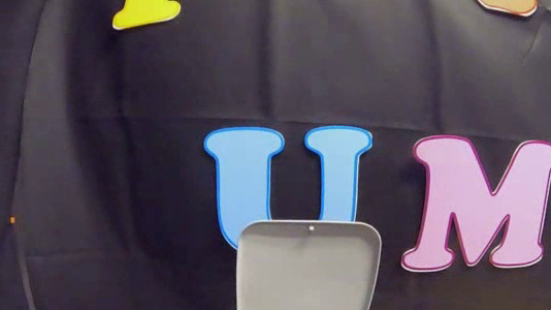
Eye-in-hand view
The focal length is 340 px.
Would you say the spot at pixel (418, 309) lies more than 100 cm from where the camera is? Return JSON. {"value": false}
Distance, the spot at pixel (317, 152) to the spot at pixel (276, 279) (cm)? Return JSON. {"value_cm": 30.3}
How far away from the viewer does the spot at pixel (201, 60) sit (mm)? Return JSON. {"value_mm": 671}
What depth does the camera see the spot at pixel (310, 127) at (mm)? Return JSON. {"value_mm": 651}
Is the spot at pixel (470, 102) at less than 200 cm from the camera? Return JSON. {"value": true}
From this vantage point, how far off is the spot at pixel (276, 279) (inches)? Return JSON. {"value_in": 17.3}
